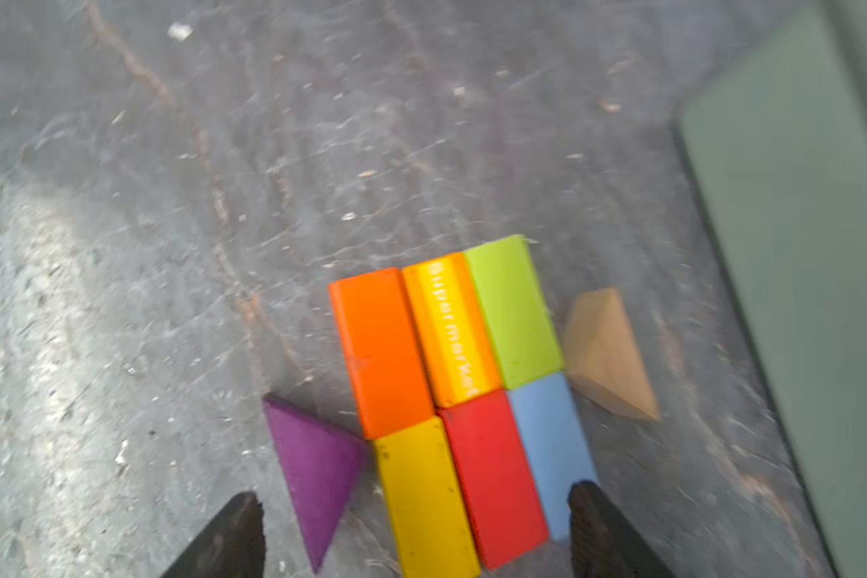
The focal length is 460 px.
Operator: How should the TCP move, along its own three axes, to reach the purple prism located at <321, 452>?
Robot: left by 0.033 m / down by 0.039 m / forward by 0.056 m
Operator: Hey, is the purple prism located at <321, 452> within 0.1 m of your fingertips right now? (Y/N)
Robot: Y
